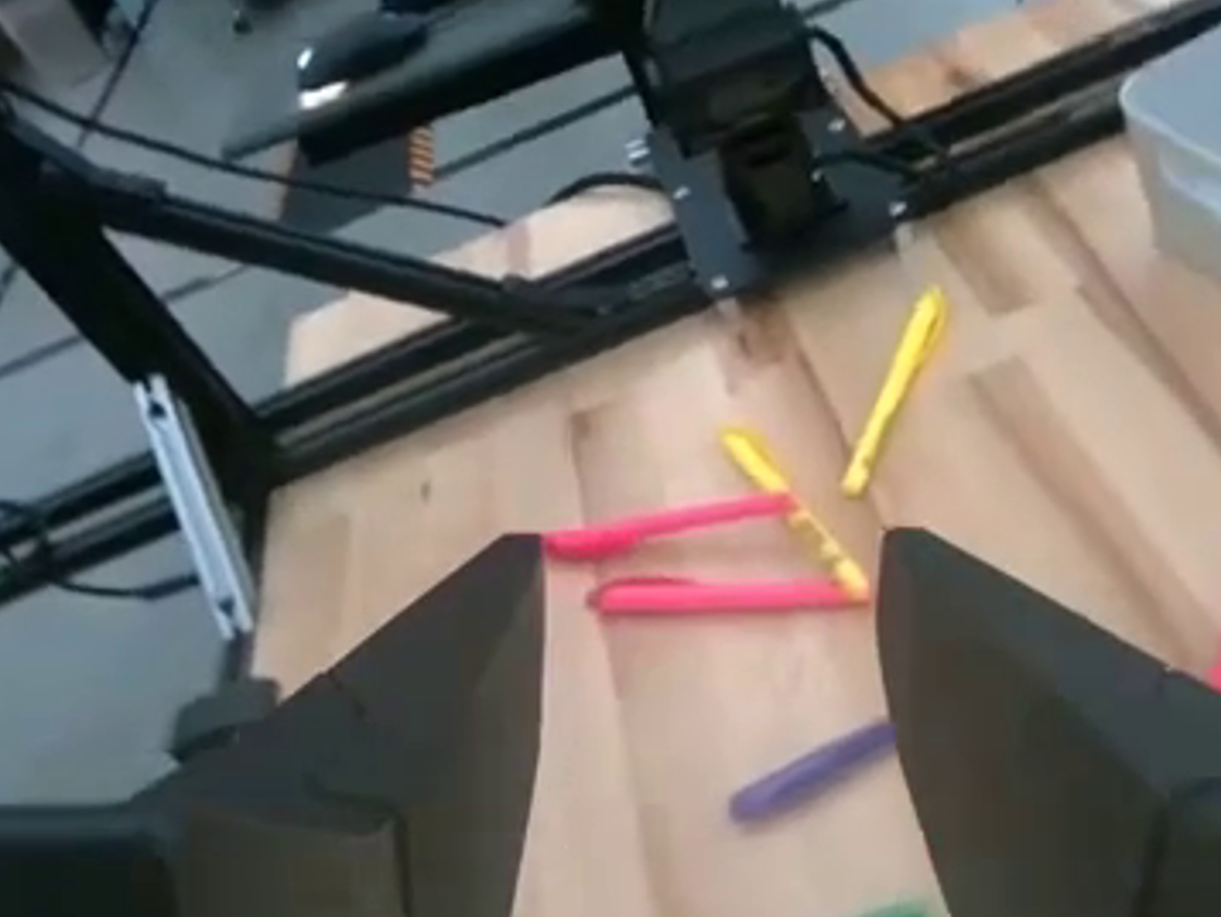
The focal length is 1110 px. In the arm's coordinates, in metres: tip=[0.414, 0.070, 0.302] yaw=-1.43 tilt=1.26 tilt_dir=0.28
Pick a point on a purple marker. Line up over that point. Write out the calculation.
Purple marker: at (846, 754)
Going straight down, the gripper lands: below the picture
Gap right in the picture ≈ -0.042 m
Gap up in the picture ≈ 0.165 m
Picture right, in the arm's axes = (cos(yaw), sin(yaw)) = (cos(-1.43), sin(-1.43)) = (0.140, -0.990)
Picture up, in the arm's axes = (-sin(yaw), cos(yaw)) = (0.990, 0.140)
Move = gap right × picture right + gap up × picture up = -0.042 × (0.140, -0.990) + 0.165 × (0.990, 0.140) = (0.157, 0.065) m
Target = tip + move = (0.414, 0.070) + (0.157, 0.065) = (0.571, 0.135) m
Distance to move = √(0.157² + 0.065²) = 0.170 m
Lined up already (within 0.02 m)? 0.170 ≥ 0.02, so no
